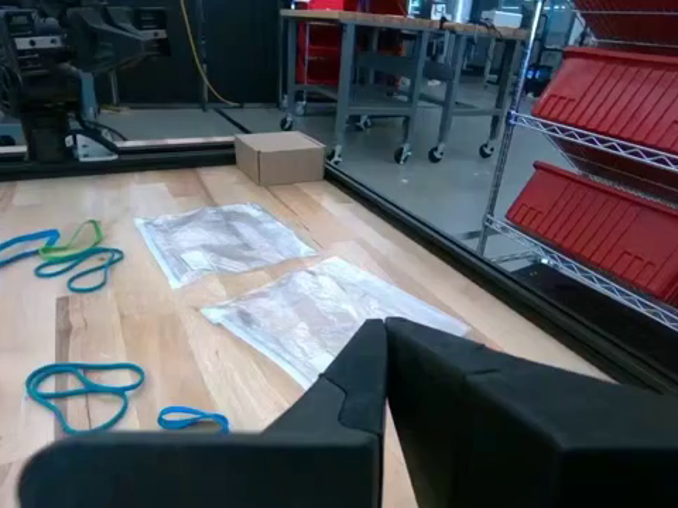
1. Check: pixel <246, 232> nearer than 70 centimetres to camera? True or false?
true
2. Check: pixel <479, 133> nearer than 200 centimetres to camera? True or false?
false
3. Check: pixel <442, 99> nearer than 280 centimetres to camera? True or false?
false
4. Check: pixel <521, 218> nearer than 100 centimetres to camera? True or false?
false
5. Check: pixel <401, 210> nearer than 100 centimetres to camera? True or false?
true
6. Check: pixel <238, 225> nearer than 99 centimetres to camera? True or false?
true
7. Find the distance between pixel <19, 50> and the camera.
44.7 centimetres
